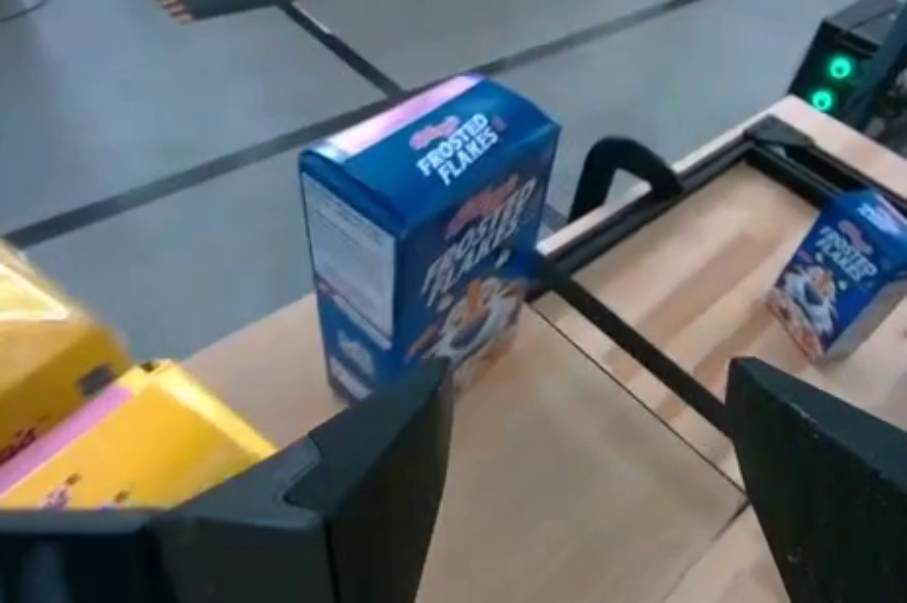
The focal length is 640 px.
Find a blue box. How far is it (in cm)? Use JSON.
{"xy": [429, 241], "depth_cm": 17.7}
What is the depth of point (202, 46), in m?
2.219
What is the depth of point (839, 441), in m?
0.074
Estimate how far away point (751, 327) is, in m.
0.529
